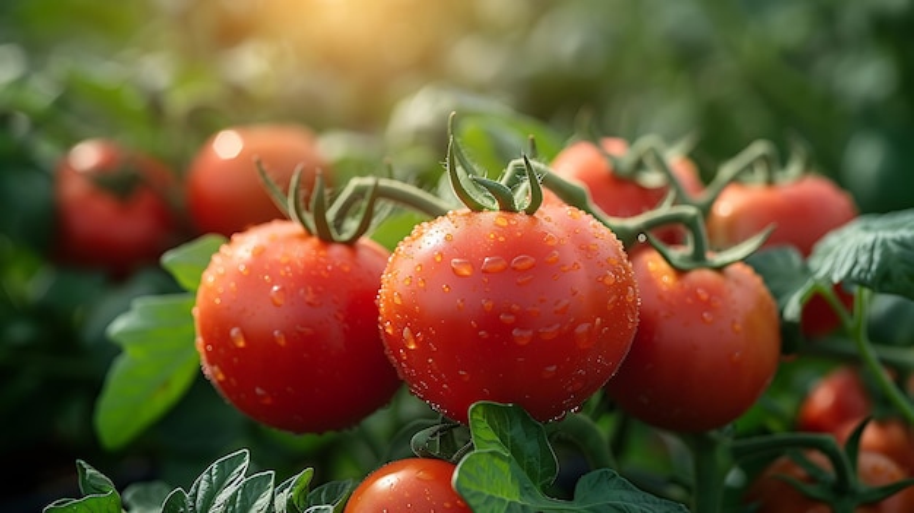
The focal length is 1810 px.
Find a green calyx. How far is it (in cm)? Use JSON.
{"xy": [320, 208], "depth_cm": 51.1}
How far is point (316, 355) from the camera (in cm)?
50.6
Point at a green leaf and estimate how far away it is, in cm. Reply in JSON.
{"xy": [146, 366], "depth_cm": 61.4}
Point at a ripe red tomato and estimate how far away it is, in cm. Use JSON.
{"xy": [507, 310], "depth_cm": 46.8}
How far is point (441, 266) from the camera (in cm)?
47.3
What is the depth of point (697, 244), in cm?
52.9
